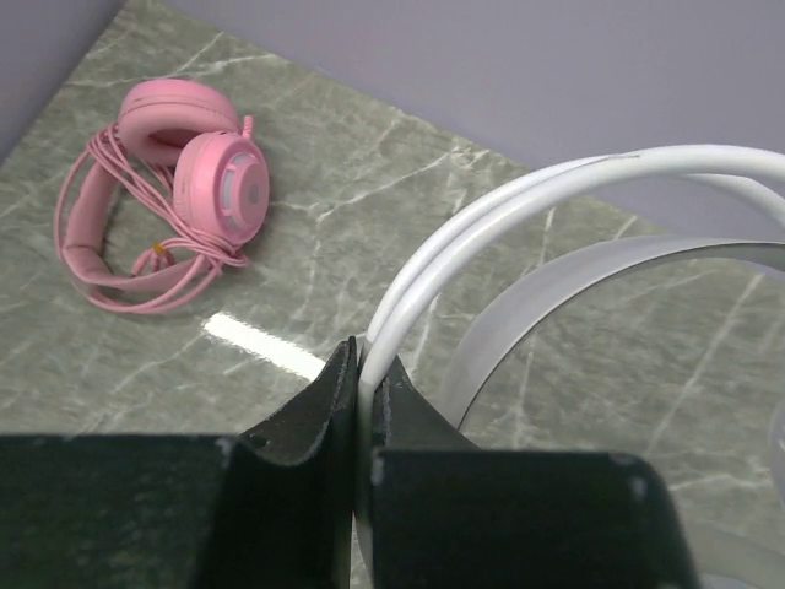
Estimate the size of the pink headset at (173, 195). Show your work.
True size ≈ 21.6 cm
Edges: (89, 299), (238, 116)
Size in the image = sqrt((238 - 89)^2 + (299 - 116)^2) = 236 px
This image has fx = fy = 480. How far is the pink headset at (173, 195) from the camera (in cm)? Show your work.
Distance from the camera = focal length * true size / size in the image = 480 * 21.6 / 236 = 43.9 cm
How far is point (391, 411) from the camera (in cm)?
8.9
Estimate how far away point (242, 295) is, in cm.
47.6
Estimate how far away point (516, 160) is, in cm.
53.3
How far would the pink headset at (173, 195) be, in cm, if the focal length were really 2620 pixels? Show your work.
Distance from the camera = focal length * true size / size in the image = 2620 * 21.6 / 236 = 239.8 cm
